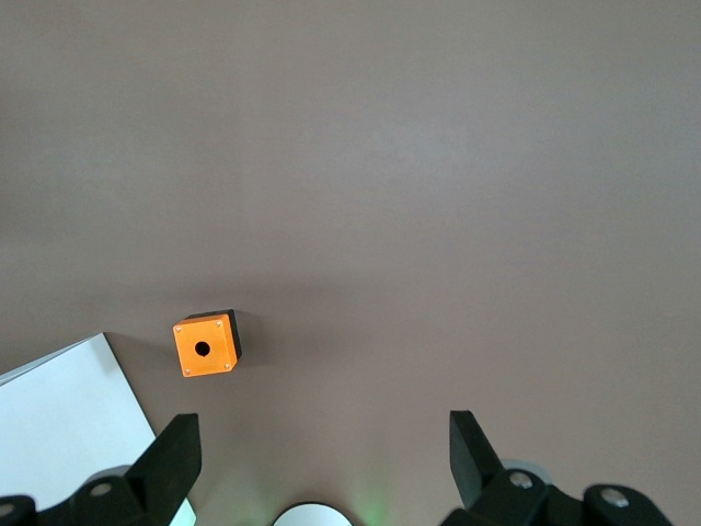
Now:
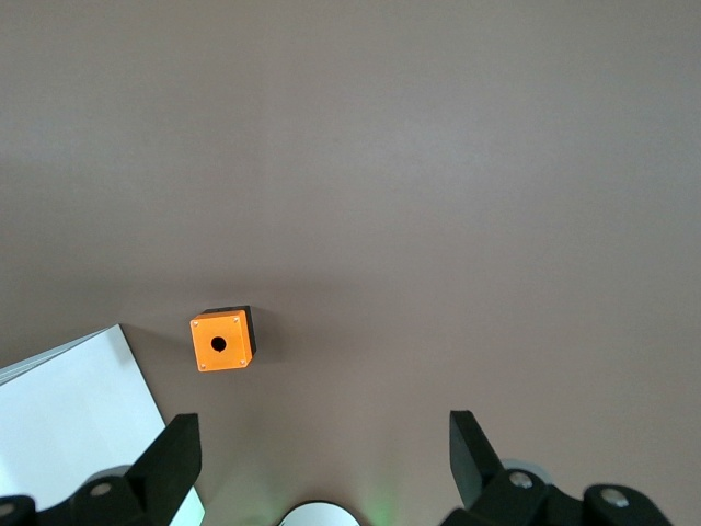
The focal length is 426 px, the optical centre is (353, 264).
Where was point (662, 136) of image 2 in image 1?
[635, 127]
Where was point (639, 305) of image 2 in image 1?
[620, 295]
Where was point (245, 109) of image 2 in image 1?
[222, 112]
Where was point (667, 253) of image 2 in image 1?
[646, 243]
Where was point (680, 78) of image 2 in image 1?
[651, 70]
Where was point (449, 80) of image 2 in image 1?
[424, 78]
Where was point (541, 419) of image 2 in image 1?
[528, 412]
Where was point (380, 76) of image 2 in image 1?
[355, 76]
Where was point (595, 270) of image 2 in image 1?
[575, 262]
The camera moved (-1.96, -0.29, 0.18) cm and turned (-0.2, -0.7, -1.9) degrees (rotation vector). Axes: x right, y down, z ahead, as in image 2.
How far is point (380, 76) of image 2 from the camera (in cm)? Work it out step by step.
Same point in image 1: (355, 76)
Lens distortion: small
With the camera's turn undone = (355, 76) rotated by (0.2, 0.7, 1.9) degrees = (366, 74)
Shift in x = 366 - 380 = -14 px
Pixels from centre = 366 - 353 = 13 px
Depth = (focal length * move right - pixels from centre * move ahead) / shift = (426 * (-1.96) - 13 * 0.18) / (-14) = (-834.96 - 2.34) / (-14) = -837.3 / (-14) = 59.8 cm
